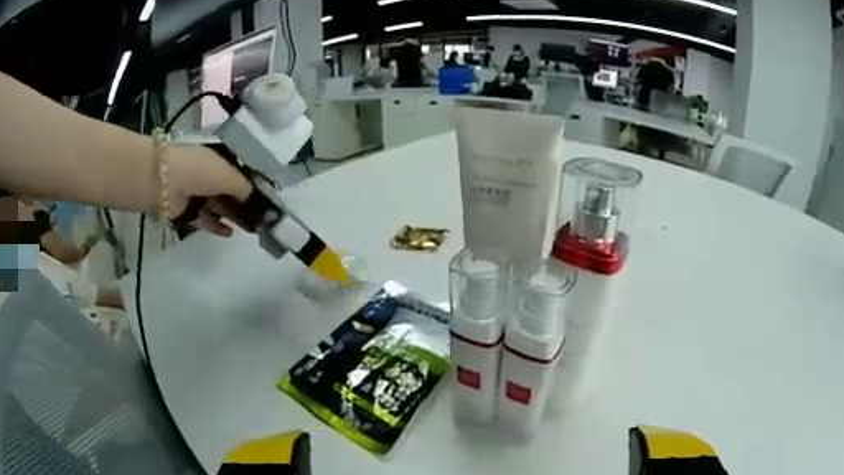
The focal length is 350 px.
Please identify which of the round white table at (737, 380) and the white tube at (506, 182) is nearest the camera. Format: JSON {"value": "white tube"}
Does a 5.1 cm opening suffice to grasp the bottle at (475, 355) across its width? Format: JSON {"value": true}
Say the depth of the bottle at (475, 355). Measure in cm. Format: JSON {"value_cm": 18.3}
